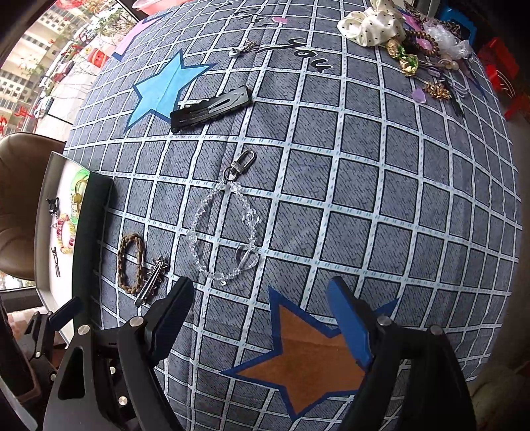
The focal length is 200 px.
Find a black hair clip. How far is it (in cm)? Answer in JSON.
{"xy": [207, 109], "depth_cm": 16.9}
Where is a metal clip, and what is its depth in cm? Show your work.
Position in the image: (238, 168)
Opposite edges: (225, 180), (253, 151)
Span in the image = √((253 − 225)² + (180 − 151)²) = 40 px
Real span ≈ 3.4 cm
Distance from the camera = focal length × real span ÷ span in the image = 200 × 3.4 ÷ 40 = 17.0 cm
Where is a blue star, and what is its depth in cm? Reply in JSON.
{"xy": [159, 92], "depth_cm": 18.8}
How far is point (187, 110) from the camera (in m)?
0.169
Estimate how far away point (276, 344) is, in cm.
15.1
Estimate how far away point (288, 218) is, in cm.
15.3
